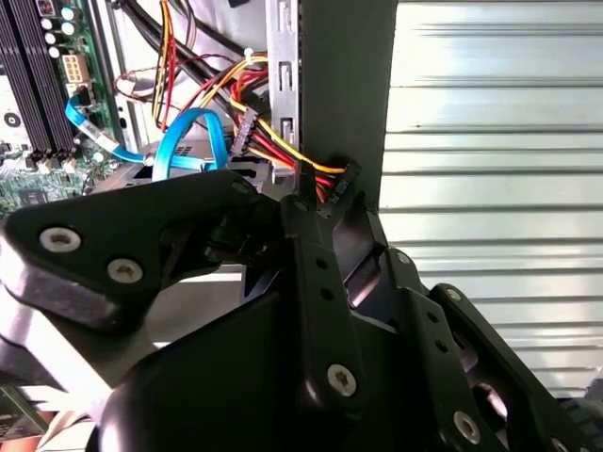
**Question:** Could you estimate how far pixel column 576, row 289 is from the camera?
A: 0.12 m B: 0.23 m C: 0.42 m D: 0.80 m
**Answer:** C

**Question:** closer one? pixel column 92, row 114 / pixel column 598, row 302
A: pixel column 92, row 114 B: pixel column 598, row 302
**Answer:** A

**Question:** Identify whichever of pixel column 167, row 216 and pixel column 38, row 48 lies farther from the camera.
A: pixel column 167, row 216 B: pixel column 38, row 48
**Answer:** B

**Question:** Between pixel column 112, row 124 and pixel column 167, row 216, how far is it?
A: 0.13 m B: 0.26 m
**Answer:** B

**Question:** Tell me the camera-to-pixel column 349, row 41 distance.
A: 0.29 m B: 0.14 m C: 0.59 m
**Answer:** B

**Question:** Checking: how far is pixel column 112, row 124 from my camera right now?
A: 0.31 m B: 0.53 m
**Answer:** A

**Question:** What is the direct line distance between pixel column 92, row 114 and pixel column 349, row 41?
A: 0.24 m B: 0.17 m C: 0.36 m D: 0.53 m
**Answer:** A

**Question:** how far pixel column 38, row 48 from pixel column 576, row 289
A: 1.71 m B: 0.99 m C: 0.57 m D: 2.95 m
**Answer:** C

